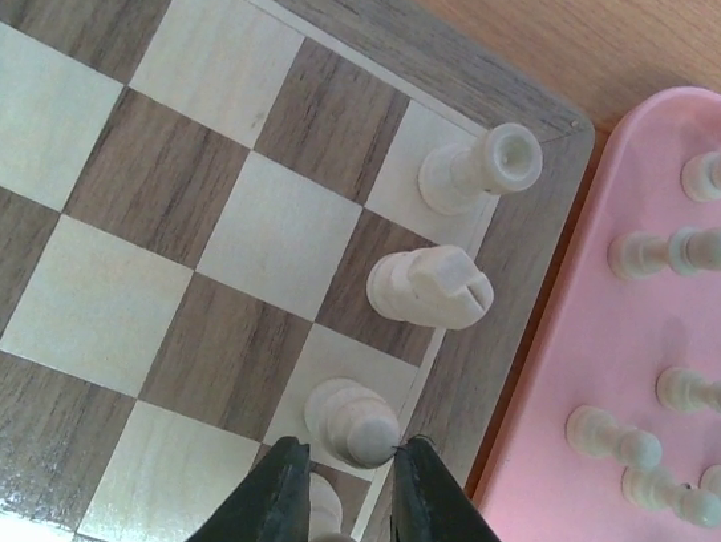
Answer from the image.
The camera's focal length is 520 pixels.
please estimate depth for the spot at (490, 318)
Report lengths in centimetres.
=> Depth: 13.8 cm.
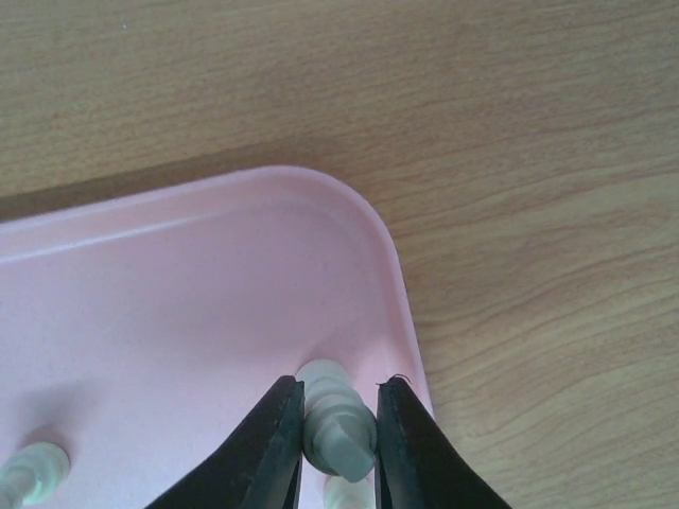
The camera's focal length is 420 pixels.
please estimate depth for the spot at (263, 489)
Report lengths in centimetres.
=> Depth: 6.0 cm.
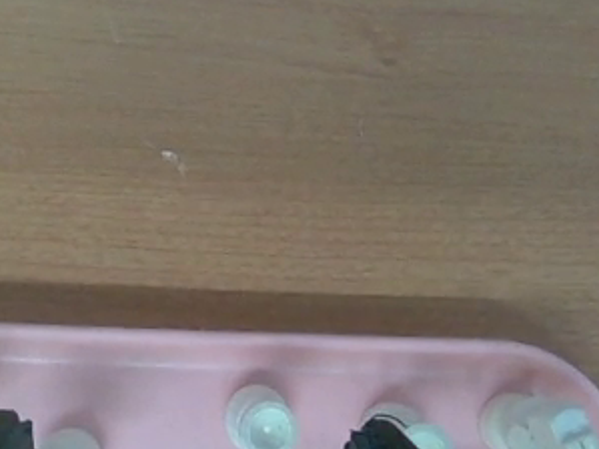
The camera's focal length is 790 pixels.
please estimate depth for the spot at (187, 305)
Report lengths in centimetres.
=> Depth: 21.1 cm.
